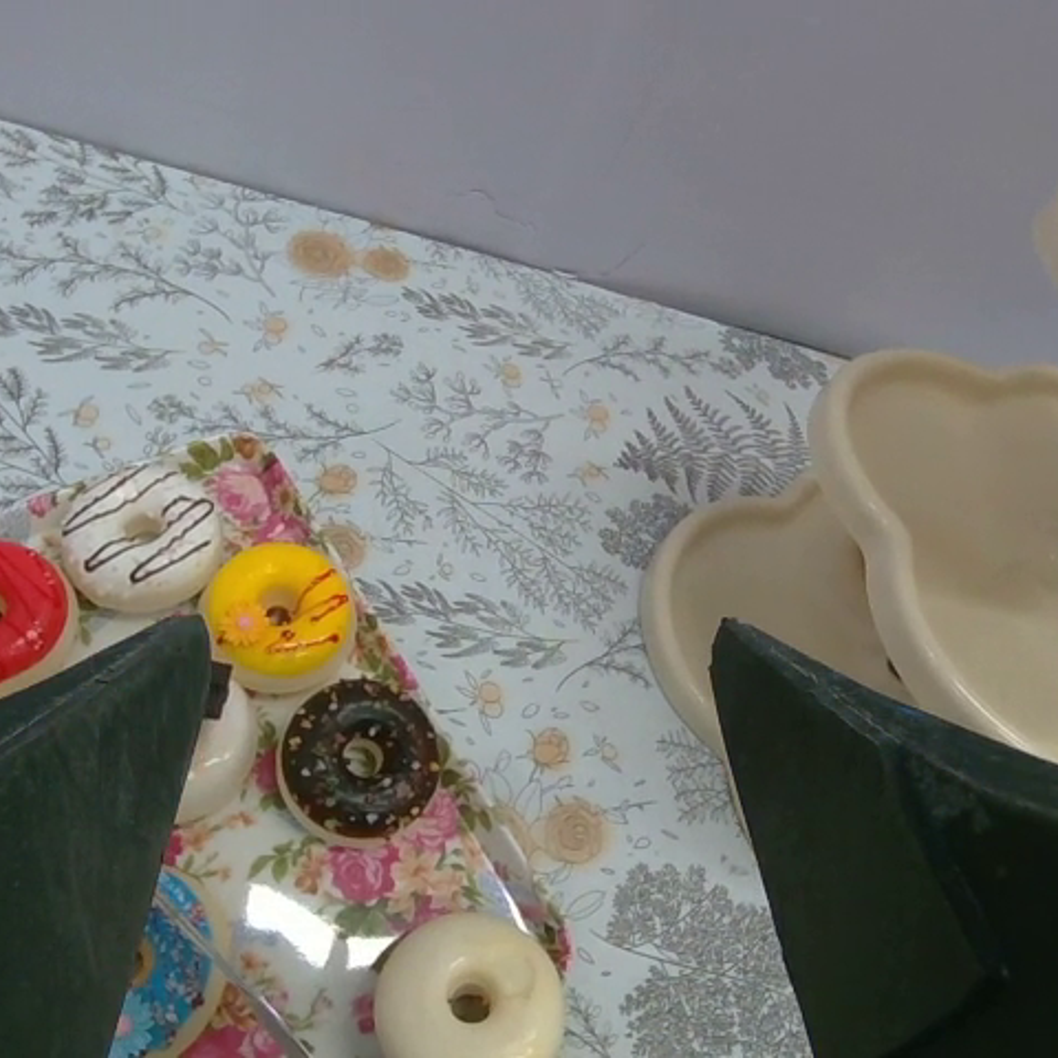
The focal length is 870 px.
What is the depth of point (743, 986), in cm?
37.7
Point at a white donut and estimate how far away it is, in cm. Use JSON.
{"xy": [470, 986], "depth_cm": 31.8}
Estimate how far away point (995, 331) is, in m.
0.577
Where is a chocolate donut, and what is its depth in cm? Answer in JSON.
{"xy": [342, 803], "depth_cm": 33.9}
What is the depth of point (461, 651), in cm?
42.1
